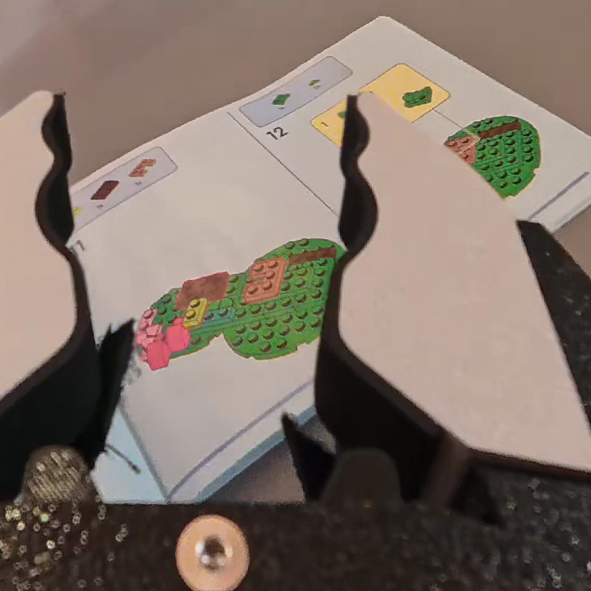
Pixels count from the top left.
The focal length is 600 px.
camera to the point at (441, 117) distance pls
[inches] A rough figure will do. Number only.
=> 10
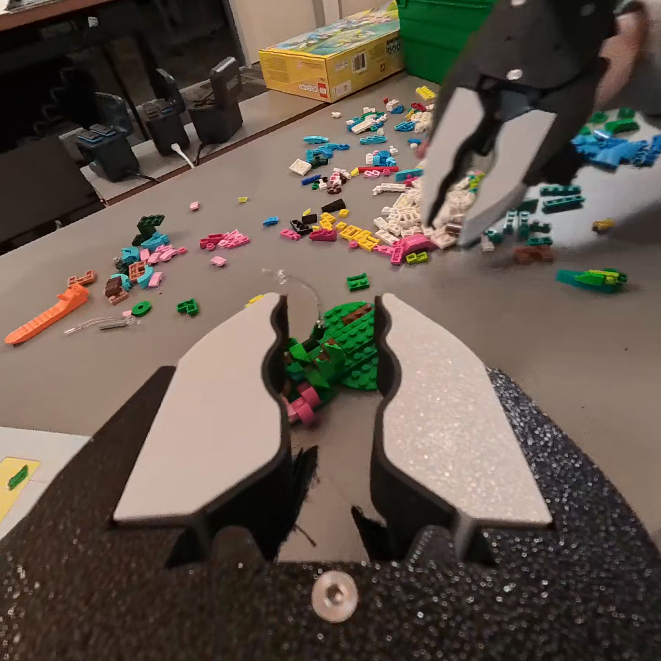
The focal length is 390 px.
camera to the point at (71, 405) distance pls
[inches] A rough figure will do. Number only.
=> 11
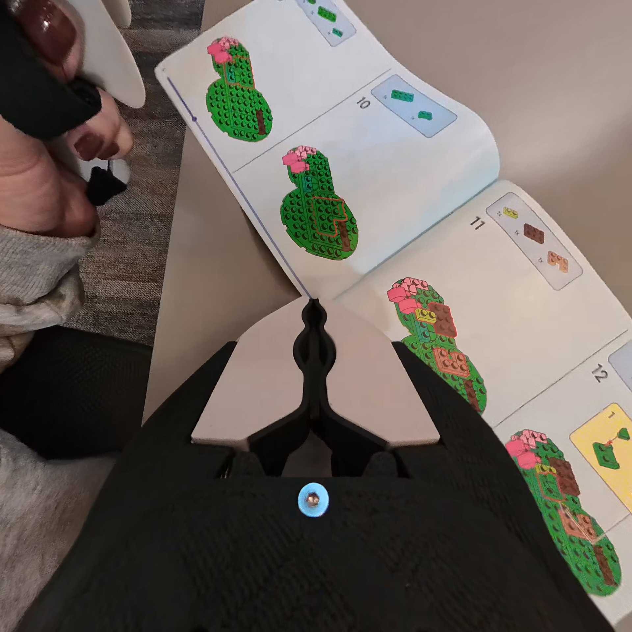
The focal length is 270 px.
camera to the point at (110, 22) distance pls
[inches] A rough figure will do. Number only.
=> 3
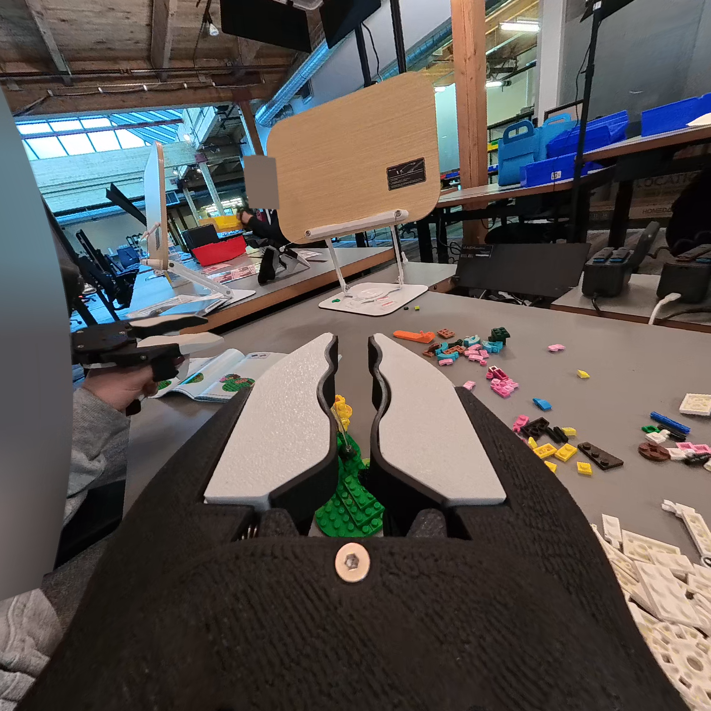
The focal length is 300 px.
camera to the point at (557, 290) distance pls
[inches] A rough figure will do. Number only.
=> 21
